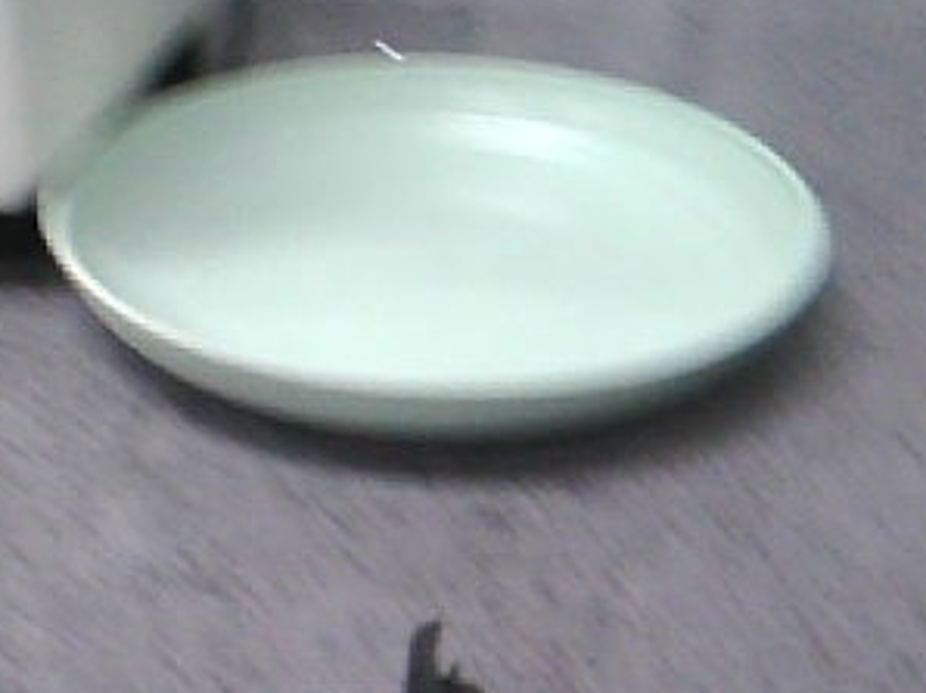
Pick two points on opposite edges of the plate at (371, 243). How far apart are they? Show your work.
True size ≈ 18.7 cm
Edges: (51, 247), (828, 247)
Apparent size = 828 − 51 = 777 px
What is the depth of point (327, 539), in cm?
31.5
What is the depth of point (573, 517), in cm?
32.3
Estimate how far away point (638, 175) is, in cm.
44.6
